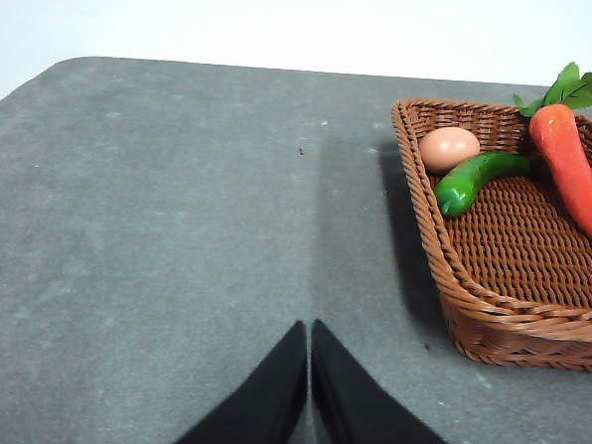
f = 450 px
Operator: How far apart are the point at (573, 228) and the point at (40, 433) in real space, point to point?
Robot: 37.9 centimeters.
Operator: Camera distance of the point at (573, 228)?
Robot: 35.4 centimeters.
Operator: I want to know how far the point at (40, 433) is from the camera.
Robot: 21.2 centimeters.
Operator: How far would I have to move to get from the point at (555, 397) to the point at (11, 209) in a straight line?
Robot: 39.1 centimeters.
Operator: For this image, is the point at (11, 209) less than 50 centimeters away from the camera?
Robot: Yes.
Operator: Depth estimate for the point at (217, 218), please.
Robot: 36.2 centimeters.
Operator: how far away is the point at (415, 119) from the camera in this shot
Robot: 42.7 centimeters.
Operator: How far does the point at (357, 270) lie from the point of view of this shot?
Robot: 31.9 centimeters.
